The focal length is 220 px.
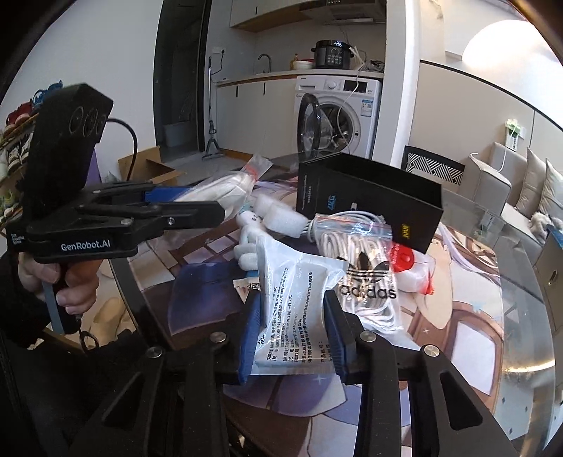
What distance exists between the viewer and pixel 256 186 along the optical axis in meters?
0.372

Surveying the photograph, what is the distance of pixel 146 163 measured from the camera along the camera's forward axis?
3.754 feet

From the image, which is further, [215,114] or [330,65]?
[215,114]

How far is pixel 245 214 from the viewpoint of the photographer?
8.89 inches

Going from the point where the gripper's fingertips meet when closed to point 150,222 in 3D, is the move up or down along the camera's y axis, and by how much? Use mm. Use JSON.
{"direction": "up", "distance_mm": 49}

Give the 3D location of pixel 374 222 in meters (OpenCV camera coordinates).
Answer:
(0.083, -0.021, 0.206)

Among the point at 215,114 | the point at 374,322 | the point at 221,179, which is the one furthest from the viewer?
the point at 215,114

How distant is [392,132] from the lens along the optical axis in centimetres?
106.9

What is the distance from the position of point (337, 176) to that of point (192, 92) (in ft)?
8.426

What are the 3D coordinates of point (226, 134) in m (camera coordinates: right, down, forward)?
(-0.727, -1.200, 2.084)

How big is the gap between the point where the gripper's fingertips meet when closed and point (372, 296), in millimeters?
58

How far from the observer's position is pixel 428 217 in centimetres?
18.6

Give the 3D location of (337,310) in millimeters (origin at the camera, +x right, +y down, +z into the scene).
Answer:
(21, 32, 98)

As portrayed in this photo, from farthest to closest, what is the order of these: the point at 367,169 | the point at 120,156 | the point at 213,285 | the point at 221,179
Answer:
the point at 120,156, the point at 367,169, the point at 213,285, the point at 221,179

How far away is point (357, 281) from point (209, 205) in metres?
0.117

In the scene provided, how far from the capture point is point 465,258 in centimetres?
23.1

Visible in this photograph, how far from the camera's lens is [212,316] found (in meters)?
0.155

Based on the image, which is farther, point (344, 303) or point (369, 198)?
point (369, 198)

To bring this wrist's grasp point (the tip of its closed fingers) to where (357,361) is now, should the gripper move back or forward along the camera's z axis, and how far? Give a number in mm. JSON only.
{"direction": "back", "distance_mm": 61}

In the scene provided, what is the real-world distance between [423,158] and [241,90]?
1769 millimetres

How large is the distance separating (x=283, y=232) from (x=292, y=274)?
9.2 centimetres

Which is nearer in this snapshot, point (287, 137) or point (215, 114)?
point (287, 137)

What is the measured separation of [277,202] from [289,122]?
162.3cm

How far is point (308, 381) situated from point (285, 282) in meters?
0.069

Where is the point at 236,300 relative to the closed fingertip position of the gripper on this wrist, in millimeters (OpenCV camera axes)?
(-47, 10, 42)

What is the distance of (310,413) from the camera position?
3.94 inches

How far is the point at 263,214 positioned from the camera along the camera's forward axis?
226 millimetres
